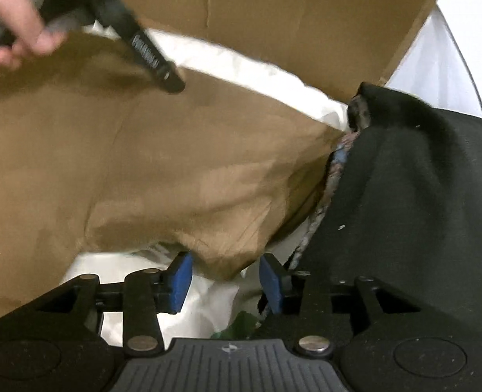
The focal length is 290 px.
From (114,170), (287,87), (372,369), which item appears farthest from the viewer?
(287,87)

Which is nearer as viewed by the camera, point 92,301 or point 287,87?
point 92,301

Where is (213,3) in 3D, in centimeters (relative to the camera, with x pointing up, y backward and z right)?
(24.5, -31.3, -3.5)

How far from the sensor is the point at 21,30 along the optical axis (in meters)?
0.125

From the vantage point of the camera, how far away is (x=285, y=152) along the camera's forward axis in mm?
232

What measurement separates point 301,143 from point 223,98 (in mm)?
80

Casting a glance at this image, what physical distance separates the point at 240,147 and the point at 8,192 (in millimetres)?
186

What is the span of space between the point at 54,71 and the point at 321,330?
0.314 metres

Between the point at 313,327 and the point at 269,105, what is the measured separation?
0.732 feet

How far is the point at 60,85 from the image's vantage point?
0.226m

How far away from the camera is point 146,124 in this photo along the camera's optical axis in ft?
0.732

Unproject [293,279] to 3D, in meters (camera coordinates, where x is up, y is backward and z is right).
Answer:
(-0.029, -0.096, 0.018)

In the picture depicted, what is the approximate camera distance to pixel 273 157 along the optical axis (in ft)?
0.749

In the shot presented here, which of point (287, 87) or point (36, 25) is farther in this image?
point (287, 87)

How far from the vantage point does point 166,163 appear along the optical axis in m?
0.209

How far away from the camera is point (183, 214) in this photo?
0.195 m

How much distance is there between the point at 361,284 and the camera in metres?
0.084
